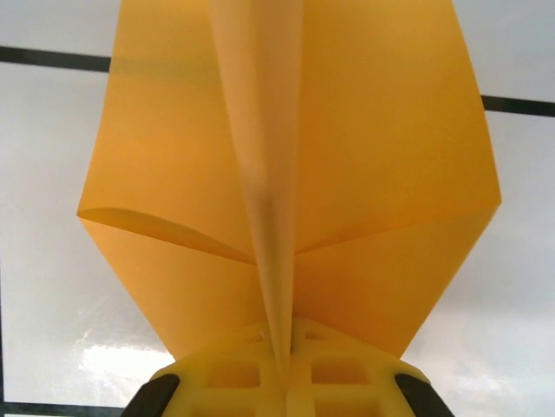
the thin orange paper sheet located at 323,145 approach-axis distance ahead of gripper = 21 mm
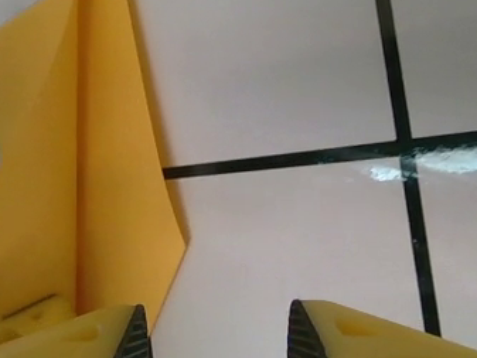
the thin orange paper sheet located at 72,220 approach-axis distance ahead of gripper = 104 mm
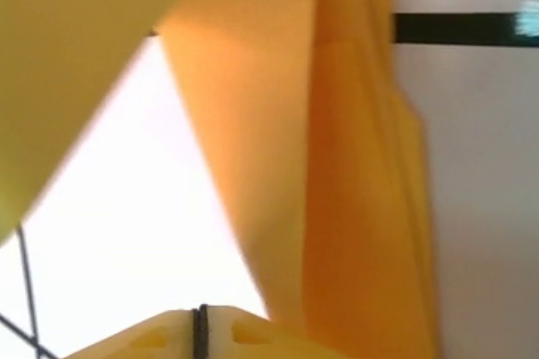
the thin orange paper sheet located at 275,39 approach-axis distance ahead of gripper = 16 mm
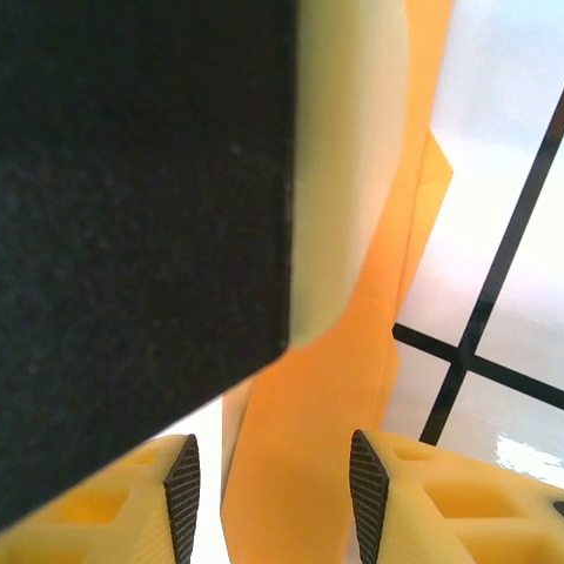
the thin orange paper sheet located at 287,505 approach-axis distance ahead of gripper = 10 mm
